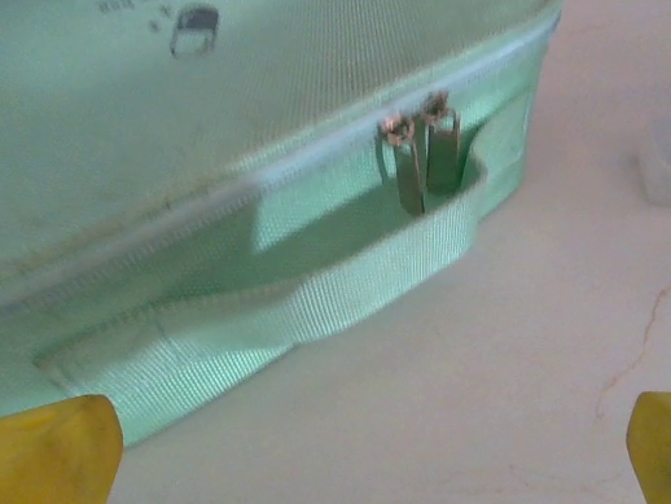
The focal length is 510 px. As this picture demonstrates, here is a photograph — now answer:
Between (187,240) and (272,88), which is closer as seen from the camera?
(187,240)

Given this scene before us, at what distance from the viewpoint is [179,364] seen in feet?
0.54

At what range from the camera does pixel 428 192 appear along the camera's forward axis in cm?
18.0

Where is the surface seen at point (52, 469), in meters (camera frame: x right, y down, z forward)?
(-0.043, 0.033, 0.080)

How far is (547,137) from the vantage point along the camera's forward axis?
0.27 metres

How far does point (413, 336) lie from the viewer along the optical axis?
0.647 feet

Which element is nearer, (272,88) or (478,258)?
(272,88)

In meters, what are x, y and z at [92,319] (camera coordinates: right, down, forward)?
(-0.064, 0.018, 0.138)

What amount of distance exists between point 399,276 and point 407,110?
0.05 m

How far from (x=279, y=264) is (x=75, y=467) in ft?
0.27

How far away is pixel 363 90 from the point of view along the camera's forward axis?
0.494 feet

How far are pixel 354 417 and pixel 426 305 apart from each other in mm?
54

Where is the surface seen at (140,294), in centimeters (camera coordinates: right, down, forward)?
(-5.2, 1.1, 13.9)

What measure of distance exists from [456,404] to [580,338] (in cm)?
5.5

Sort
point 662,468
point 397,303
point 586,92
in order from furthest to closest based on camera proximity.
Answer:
point 586,92 → point 397,303 → point 662,468

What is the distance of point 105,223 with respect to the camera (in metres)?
0.13

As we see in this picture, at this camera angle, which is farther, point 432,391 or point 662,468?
point 432,391

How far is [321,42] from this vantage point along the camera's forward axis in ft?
0.57

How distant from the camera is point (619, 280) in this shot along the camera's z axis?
0.20 metres

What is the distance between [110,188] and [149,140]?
20 millimetres

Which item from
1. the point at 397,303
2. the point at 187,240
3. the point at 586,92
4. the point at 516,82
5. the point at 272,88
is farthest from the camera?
the point at 586,92

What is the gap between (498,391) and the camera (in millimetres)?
178

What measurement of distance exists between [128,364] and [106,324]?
0.059ft
